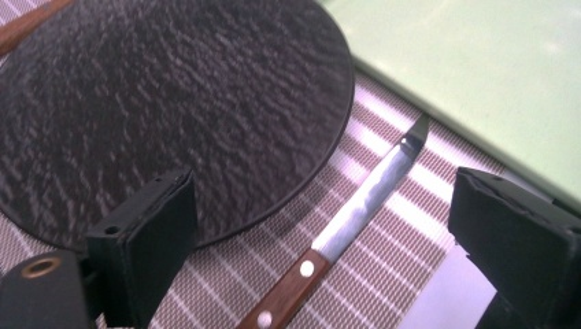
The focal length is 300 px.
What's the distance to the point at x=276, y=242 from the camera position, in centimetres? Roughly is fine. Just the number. 15
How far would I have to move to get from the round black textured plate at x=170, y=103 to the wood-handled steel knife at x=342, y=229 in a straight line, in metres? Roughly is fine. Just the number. 0.12
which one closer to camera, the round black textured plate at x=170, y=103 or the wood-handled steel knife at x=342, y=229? wood-handled steel knife
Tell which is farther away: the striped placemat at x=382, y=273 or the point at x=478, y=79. point at x=478, y=79
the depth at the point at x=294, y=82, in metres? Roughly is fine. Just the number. 0.18
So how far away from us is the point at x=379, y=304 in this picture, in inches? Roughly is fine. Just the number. 5
